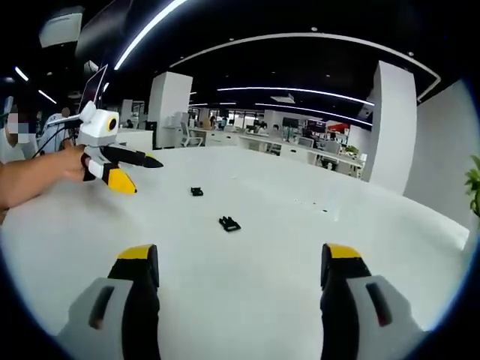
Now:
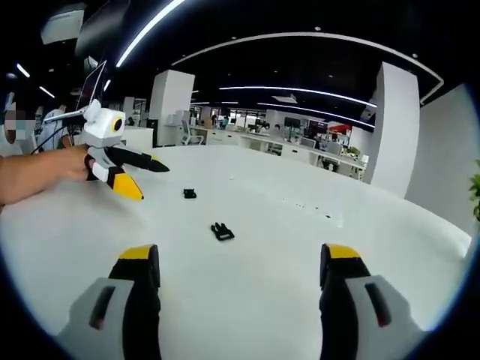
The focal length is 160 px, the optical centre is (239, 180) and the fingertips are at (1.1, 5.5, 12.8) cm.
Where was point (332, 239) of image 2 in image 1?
[332, 239]
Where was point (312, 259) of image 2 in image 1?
[311, 255]
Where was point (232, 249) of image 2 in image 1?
[234, 247]
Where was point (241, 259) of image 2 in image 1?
[241, 257]
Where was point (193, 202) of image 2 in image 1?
[200, 199]
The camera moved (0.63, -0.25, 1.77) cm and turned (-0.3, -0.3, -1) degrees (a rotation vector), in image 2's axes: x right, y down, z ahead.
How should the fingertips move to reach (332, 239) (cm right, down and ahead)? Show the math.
Same point in image 1: (332, 239)
Lens distortion: too large to triangulate
Estimated depth ≈ 19.6 cm
Right of the camera ≈ 13.9 cm
Down from the camera ≈ 8.9 cm
From the fingertips = (right, down, depth) - fingertips = (13.9, 8.9, 19.6) - (1.1, 5.5, 12.8) = (12.8, 3.4, 6.8) cm
Between the fingers? no
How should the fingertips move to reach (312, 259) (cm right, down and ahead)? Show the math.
Same point in image 1: (311, 255)
Lens distortion: too large to triangulate
Estimated depth ≈ 15.9 cm
Right of the camera ≈ 8.7 cm
Down from the camera ≈ 9.4 cm
From the fingertips = (right, down, depth) - fingertips = (8.7, 9.4, 15.9) - (1.1, 5.5, 12.8) = (7.6, 3.9, 3.1) cm
Between the fingers? no
